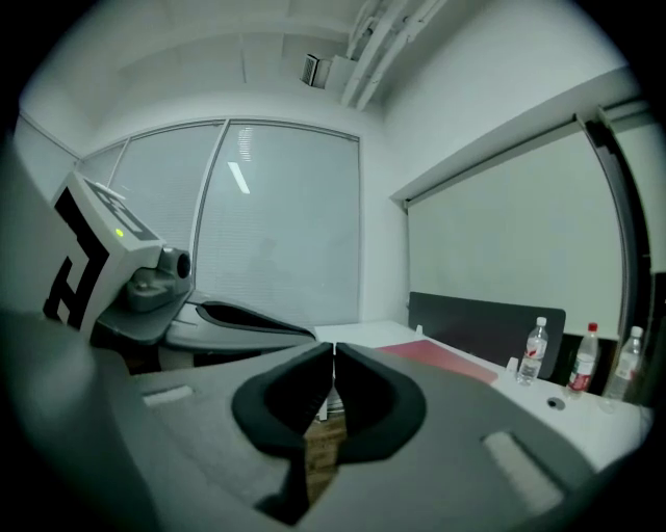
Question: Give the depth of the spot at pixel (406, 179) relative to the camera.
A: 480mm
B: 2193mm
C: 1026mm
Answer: C

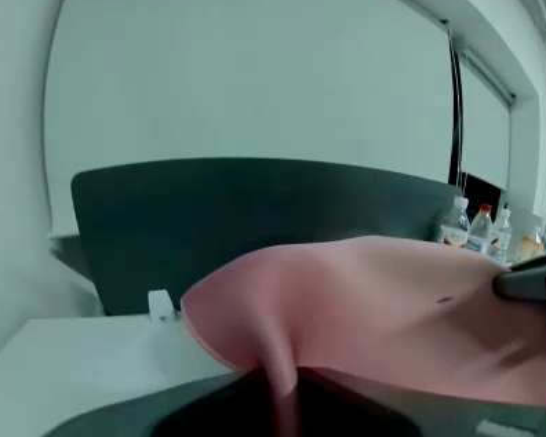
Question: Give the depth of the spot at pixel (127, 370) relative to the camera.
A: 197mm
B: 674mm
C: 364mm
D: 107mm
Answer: A

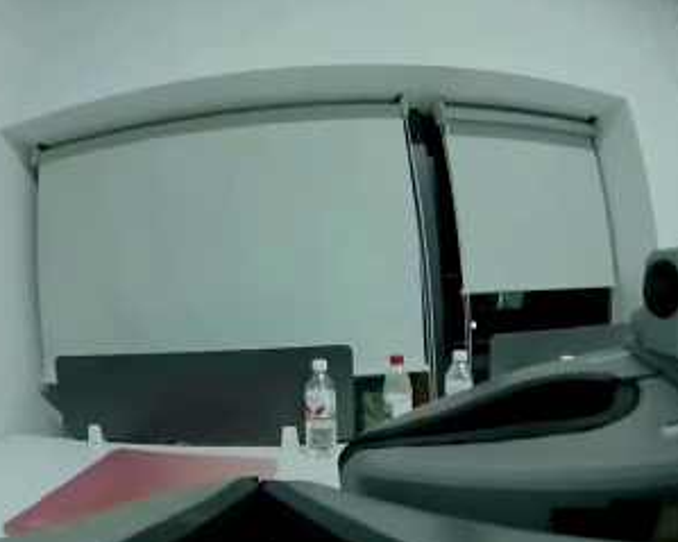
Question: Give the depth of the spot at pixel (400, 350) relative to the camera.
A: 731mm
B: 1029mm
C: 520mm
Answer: B

